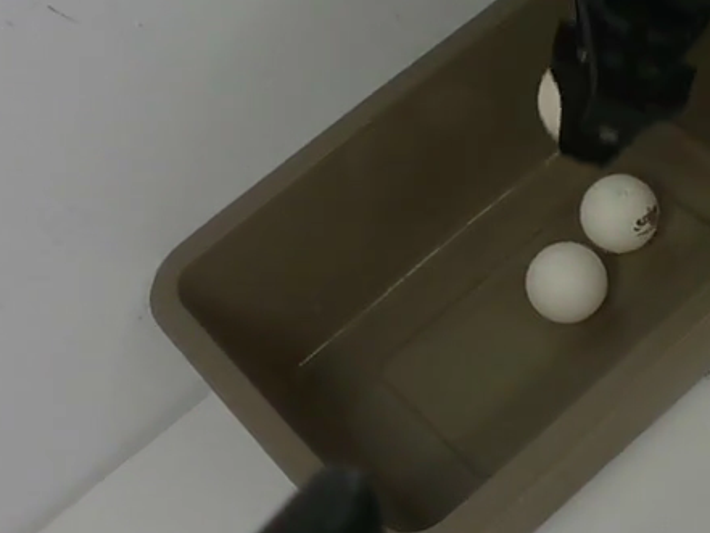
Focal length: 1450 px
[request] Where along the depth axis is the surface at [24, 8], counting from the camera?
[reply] 60.7 cm
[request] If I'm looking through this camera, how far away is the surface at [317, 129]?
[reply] 72.8 cm
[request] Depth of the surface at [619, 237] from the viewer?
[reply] 70.3 cm
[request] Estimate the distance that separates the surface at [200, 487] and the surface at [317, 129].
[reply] 18.4 cm
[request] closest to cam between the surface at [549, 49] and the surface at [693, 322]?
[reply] The surface at [693, 322]
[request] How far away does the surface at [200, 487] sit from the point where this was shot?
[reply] 74.0 cm
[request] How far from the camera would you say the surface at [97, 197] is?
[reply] 67.7 cm
